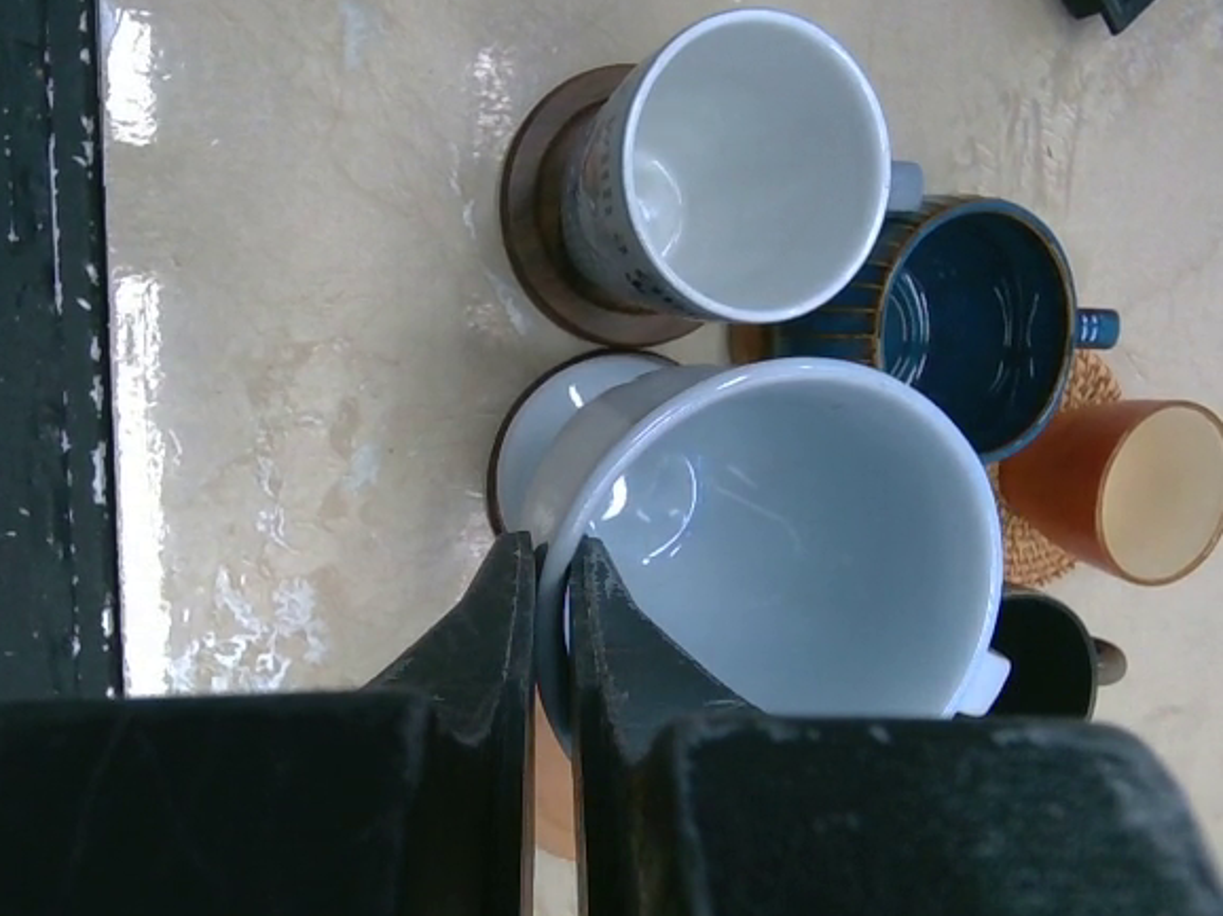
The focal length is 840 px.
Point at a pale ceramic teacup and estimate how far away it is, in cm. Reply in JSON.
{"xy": [731, 185], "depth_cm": 24.1}
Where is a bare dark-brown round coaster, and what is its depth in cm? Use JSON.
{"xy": [549, 138], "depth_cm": 25.9}
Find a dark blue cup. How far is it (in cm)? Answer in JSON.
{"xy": [961, 303], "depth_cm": 28.3}
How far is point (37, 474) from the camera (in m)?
0.235
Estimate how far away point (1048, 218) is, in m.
0.325
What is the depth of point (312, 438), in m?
0.258
